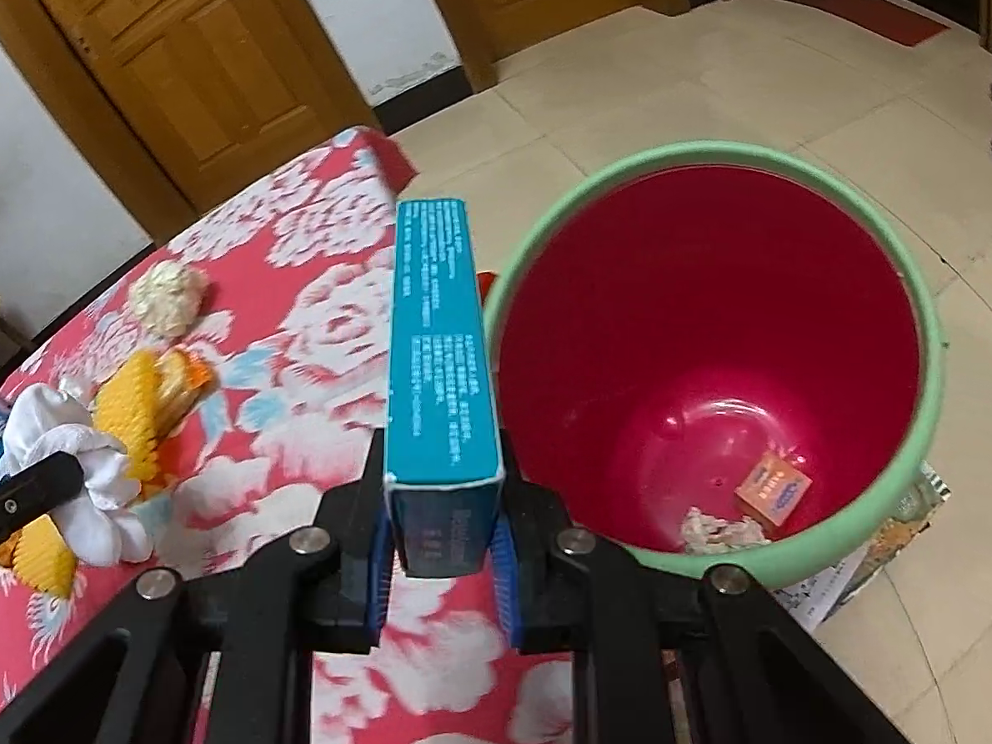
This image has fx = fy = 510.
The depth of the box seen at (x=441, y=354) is 3.9 in.
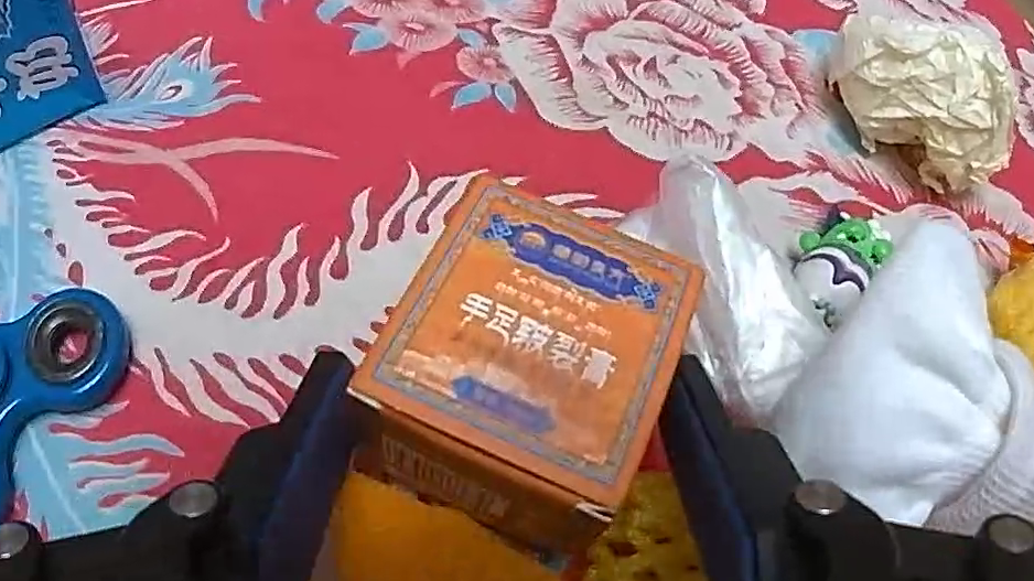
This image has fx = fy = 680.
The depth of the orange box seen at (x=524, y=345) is 4.0 in.
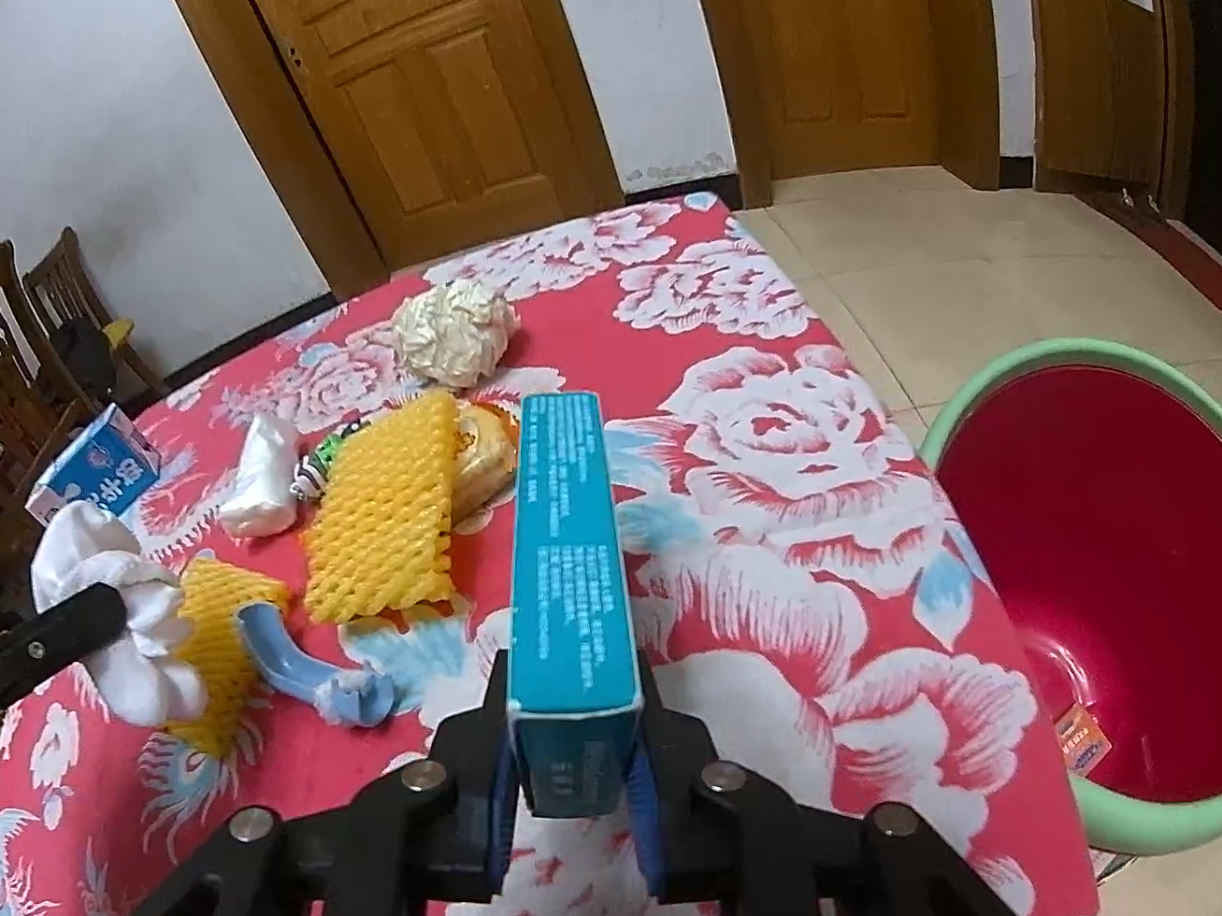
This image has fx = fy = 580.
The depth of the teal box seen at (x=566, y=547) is 4.1 in.
